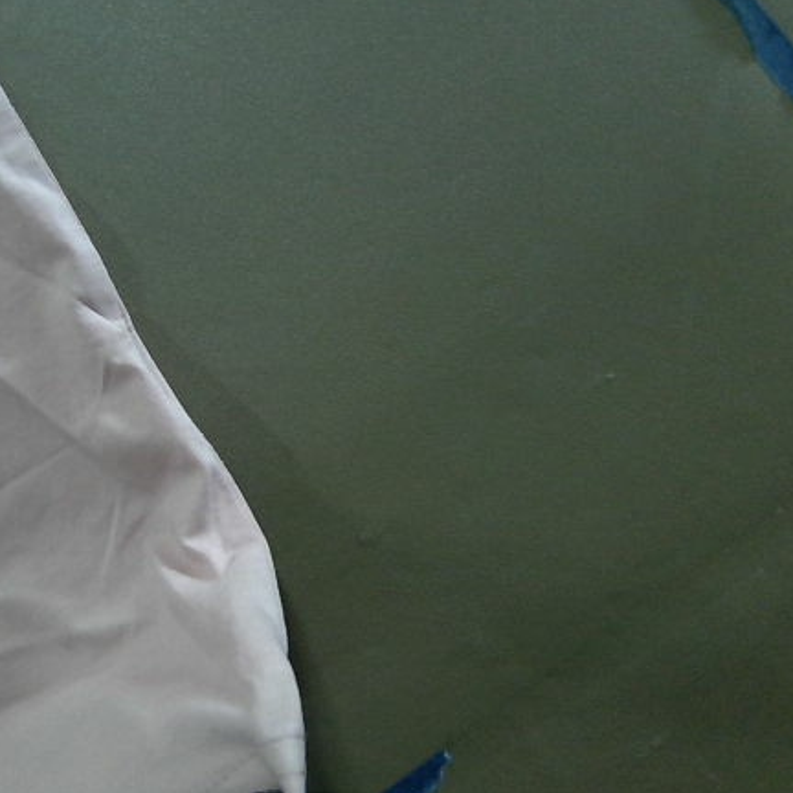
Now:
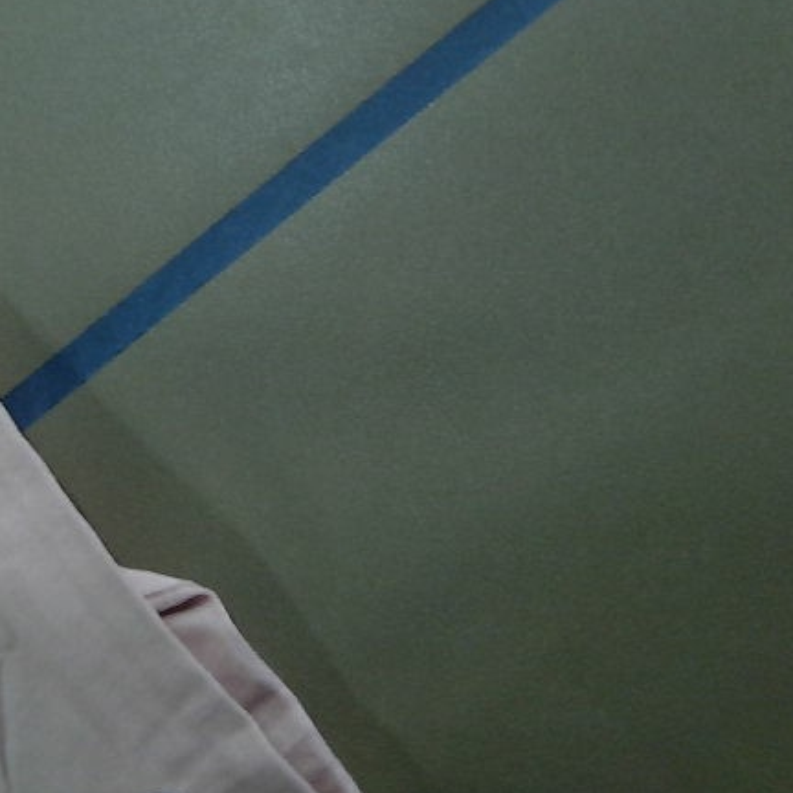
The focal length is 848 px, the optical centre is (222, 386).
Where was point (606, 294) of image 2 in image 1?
out of view
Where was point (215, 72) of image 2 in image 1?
out of view
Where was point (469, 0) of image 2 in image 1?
out of view
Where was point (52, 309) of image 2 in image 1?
out of view
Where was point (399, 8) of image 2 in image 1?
out of view
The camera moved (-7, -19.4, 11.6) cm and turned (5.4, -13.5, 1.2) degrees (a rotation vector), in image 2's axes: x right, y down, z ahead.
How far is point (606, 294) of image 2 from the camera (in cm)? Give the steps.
In image 1: out of view, so can't triangulate
Estimated depth: about 16.2 cm
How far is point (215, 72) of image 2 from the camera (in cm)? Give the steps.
In image 1: out of view, so can't triangulate
Estimated depth: about 19.6 cm
